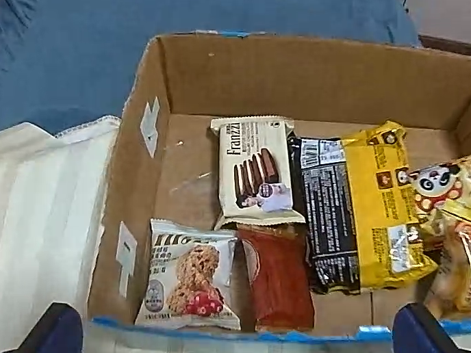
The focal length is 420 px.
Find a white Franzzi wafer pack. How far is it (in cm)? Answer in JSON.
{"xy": [257, 181], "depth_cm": 34.3}
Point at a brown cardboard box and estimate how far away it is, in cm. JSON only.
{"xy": [454, 104], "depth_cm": 36.6}
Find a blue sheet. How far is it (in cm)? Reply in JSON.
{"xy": [55, 55], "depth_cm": 90.4}
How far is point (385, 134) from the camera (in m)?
0.354
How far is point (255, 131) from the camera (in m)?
0.366
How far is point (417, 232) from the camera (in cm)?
30.7
